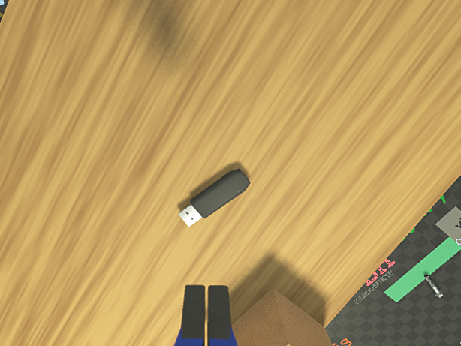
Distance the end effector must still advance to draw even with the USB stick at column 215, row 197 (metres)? 0.097 metres.
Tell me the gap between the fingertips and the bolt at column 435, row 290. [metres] 0.209 metres.
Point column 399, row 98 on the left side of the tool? No.
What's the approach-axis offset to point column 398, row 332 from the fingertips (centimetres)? 10.4 centimetres.
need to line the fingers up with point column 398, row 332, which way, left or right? Right.
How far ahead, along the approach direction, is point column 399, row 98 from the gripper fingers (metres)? 0.104 metres.
